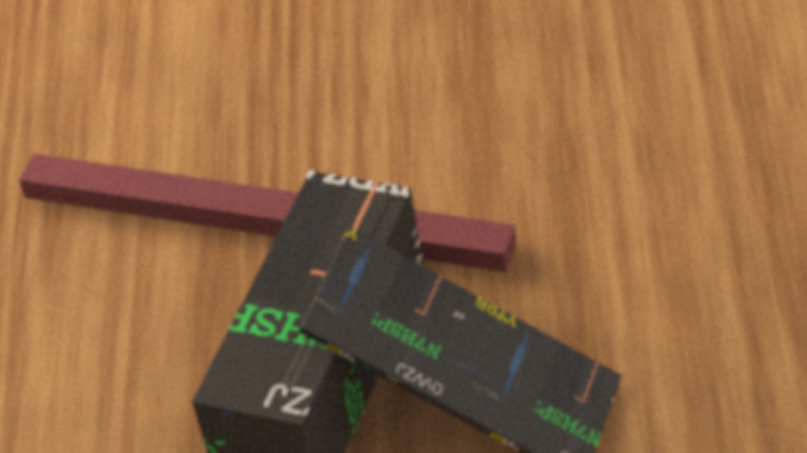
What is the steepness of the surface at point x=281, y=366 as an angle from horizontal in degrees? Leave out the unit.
0
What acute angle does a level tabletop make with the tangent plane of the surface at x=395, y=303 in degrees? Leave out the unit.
29
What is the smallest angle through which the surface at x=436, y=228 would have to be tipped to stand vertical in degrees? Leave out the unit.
90
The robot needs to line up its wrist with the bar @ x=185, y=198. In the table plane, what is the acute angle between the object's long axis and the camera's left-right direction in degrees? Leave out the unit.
17
